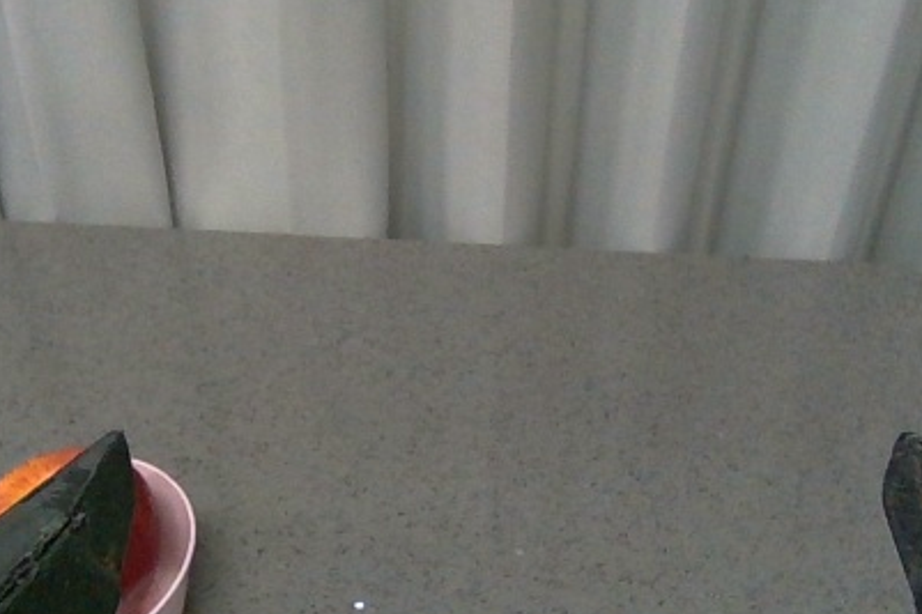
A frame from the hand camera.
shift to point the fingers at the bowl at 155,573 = 12.9 centimeters left, then 26.7 centimeters down
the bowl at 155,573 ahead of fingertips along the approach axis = 21.1 centimeters
